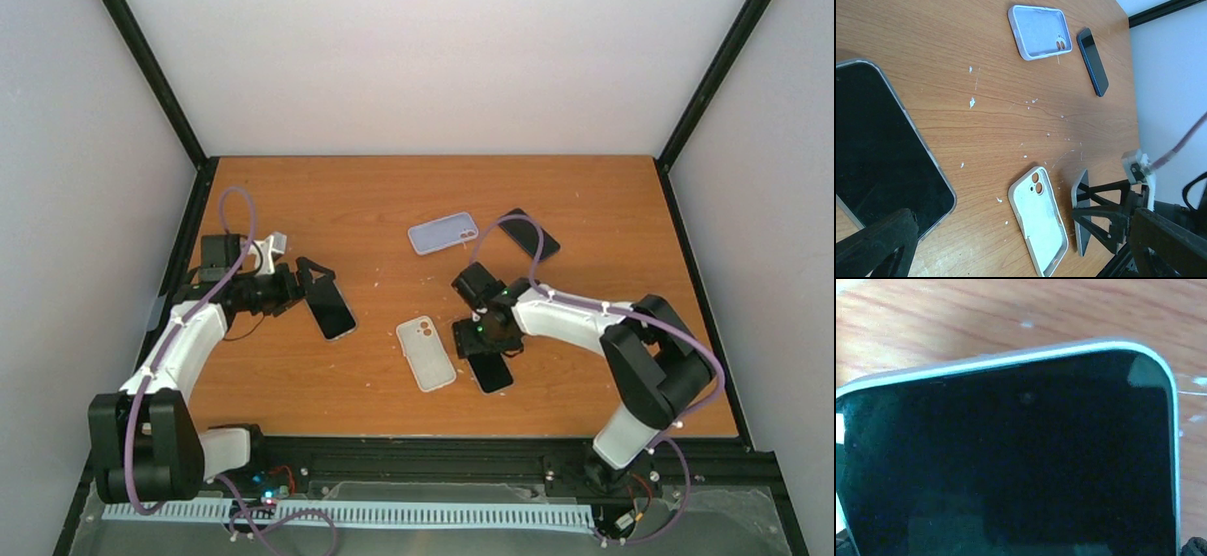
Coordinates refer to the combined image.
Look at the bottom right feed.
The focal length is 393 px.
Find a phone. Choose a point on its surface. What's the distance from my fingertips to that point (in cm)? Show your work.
Where the fingertips would meet: at (1024, 548), depth ≈ 9.6 cm
Phone: at (1009, 507), depth ≈ 8.3 cm
Ahead = object depth - fingertip depth = 8.3 - 9.6 = -1.3 cm
Right of the fingertips ≈ -0.3 cm
Down from the fingertips ≈ -1.3 cm
Distance = √(ahead² + right² + down²) = √((-1.3)² + (-0.3)² + (-1.3)²) = 1.9 cm
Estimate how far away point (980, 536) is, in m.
0.09
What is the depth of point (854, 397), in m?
0.07
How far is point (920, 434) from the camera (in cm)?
7.7
